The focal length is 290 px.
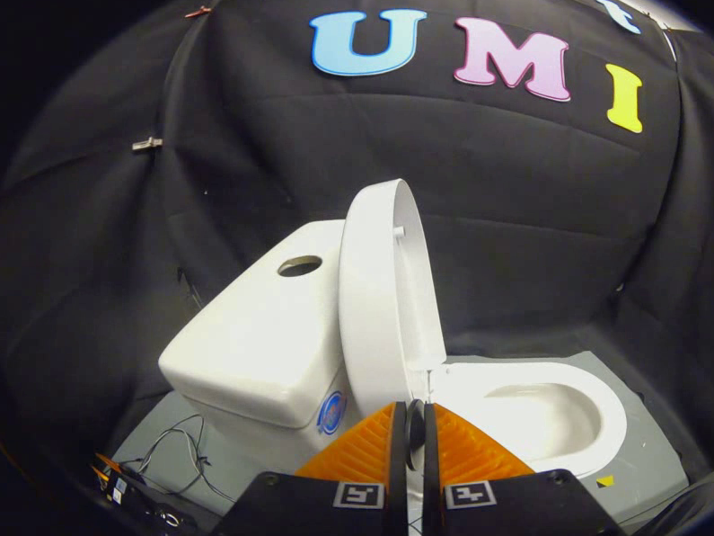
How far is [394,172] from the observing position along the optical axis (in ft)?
2.54

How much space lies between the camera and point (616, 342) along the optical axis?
34.88 inches

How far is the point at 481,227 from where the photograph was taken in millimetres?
821

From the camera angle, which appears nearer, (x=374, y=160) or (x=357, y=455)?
(x=357, y=455)

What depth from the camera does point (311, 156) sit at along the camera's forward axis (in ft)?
2.55

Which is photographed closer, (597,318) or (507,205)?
(507,205)

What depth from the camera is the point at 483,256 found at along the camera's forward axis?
87.7cm

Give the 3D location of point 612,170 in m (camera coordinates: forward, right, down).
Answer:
(0.609, 0.798, -0.392)

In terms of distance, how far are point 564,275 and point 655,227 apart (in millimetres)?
496

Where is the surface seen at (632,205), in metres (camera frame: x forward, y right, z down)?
(0.646, 0.951, -0.282)

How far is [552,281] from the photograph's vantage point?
883 mm

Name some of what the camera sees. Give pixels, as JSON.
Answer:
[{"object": "cistern", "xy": [266, 337]}]

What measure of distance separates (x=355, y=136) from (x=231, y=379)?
0.76m

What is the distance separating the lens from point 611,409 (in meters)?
0.35

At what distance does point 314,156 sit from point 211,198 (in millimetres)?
407

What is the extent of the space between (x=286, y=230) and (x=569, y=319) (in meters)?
1.20

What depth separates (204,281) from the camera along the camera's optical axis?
1.04m

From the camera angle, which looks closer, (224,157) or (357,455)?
(357,455)
